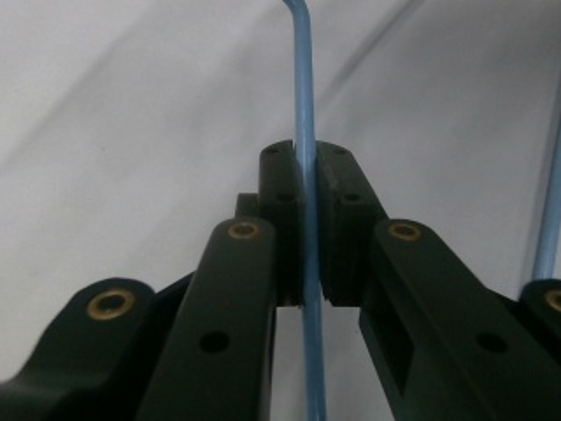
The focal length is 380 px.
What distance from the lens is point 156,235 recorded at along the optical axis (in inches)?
4.83

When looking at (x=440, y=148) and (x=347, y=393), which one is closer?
(x=347, y=393)

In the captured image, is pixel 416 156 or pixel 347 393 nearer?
pixel 347 393

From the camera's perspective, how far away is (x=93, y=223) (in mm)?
124

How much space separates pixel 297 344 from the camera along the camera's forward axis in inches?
4.44

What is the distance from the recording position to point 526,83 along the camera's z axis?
0.139 meters

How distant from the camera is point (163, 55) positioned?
0.143 meters

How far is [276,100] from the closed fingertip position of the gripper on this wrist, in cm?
4.6

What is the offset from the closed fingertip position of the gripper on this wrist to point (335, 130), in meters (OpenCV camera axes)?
(0.015, -0.023, 0.026)

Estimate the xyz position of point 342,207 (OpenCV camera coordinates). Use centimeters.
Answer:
(1.2, -0.1, 7.6)

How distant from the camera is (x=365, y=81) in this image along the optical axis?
5.49 inches

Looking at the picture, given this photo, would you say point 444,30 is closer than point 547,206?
No

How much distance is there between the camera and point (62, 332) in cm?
5.2

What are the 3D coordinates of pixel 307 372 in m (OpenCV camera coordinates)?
(0.007, 0.041, 0.095)

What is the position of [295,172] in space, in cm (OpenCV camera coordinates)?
(0.4, -0.9, 9.2)

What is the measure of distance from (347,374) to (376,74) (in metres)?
0.104

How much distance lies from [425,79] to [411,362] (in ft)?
0.374

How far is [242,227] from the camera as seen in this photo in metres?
0.073

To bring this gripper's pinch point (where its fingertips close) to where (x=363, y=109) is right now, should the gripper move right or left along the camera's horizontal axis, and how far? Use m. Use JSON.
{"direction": "right", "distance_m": 0.025}

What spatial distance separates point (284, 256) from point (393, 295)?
2.6 cm

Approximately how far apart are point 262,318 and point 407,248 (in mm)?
30

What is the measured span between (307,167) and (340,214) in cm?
2.6

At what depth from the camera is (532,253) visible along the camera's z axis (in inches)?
4.76

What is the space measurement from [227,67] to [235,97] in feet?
0.044

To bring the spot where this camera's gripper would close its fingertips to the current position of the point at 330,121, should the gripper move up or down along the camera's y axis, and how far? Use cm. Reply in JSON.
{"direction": "up", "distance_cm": 2.7}
